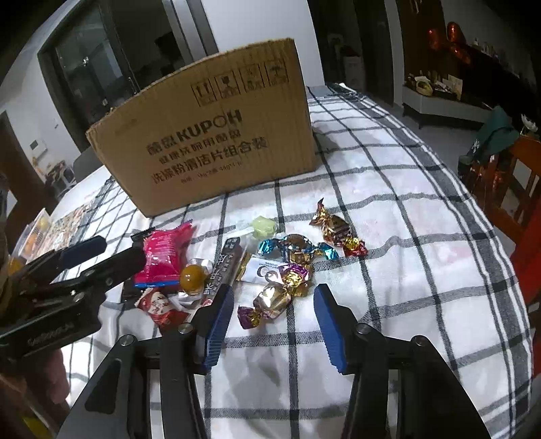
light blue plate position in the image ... Not in this picture
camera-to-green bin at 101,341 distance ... No green bin in this image
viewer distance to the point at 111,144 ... 15.6cm
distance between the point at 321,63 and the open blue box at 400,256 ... Open blue box not visible
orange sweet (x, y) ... 192,276
